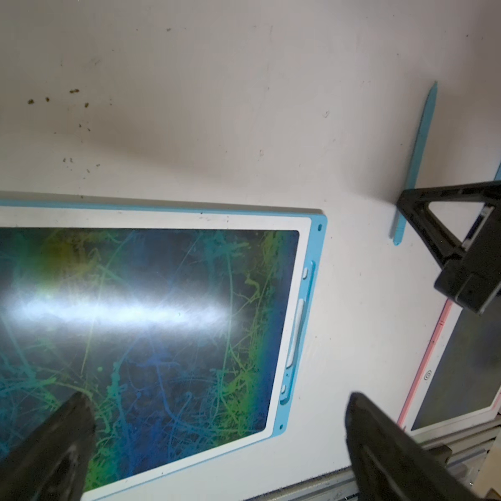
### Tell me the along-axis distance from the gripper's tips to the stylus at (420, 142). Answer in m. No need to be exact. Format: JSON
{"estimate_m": 0.18}

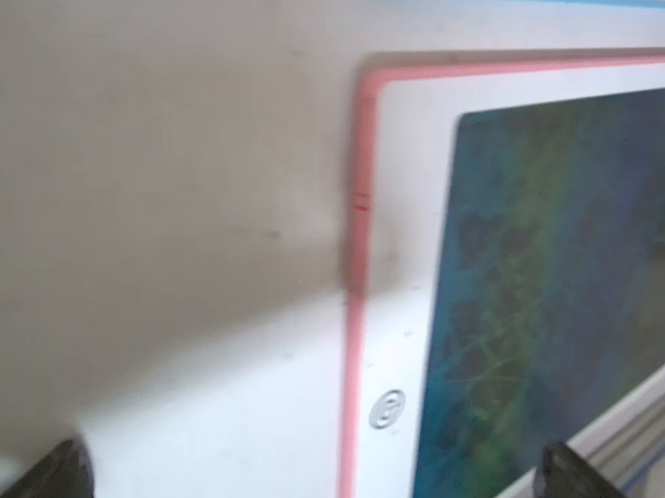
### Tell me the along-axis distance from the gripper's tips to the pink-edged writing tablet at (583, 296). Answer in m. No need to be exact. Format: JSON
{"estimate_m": 0.09}

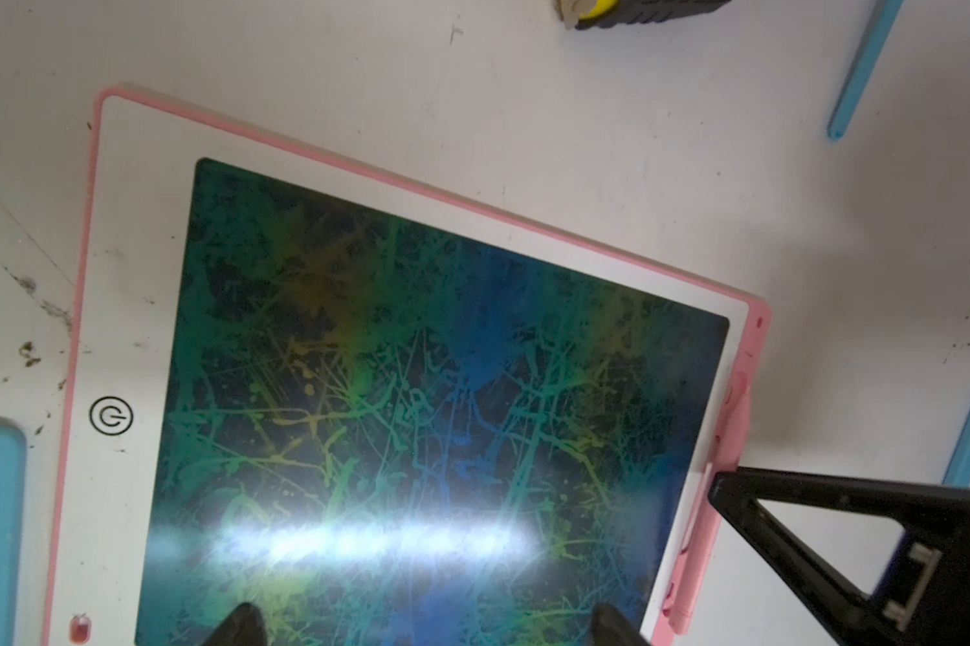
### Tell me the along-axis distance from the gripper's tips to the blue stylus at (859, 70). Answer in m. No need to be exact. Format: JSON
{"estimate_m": 0.18}

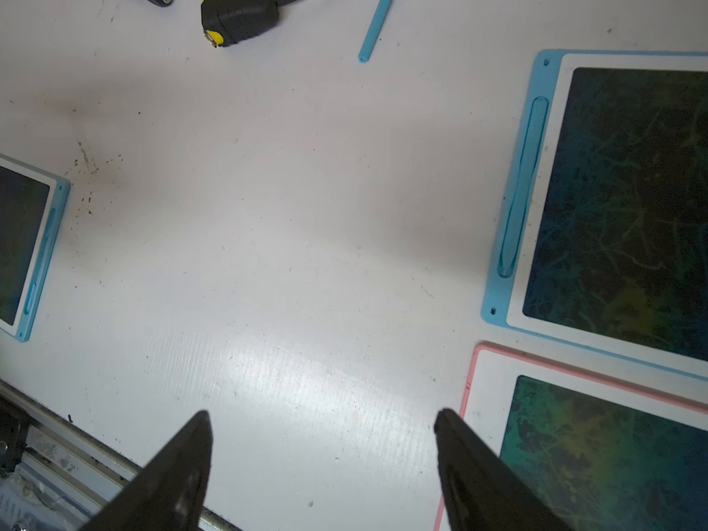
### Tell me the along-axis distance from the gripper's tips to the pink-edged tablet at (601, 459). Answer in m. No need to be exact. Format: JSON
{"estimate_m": 0.06}

